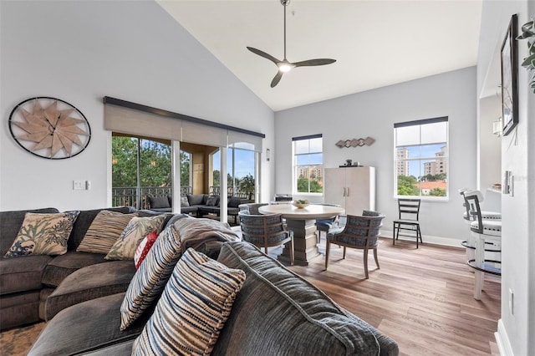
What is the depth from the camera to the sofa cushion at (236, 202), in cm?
562.3
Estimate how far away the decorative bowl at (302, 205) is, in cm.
369.3
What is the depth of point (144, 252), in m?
1.83
